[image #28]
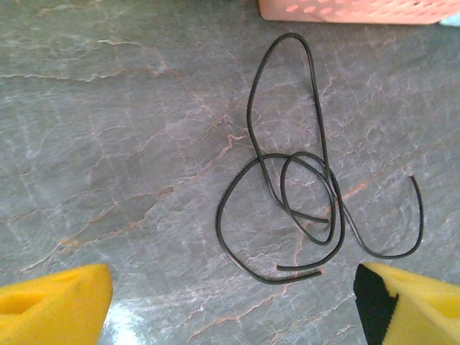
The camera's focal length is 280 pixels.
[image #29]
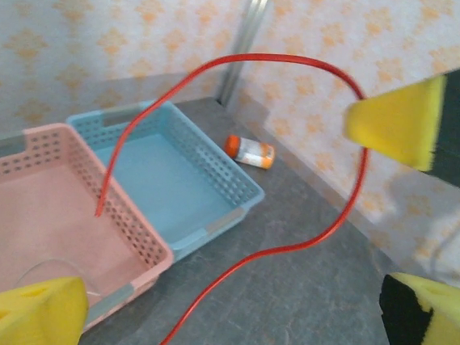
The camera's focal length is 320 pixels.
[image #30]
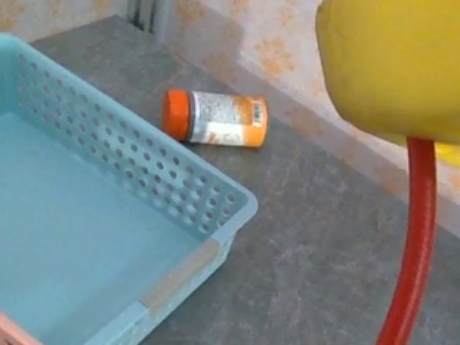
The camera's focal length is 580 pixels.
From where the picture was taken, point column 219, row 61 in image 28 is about 20 cm away.
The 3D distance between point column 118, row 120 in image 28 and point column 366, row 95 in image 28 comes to 21 cm.
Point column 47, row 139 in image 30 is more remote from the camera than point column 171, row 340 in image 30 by 14 cm.
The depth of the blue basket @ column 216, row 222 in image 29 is 46 cm.
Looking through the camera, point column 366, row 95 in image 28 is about 25 cm away.
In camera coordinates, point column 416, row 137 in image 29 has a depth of 12 cm.
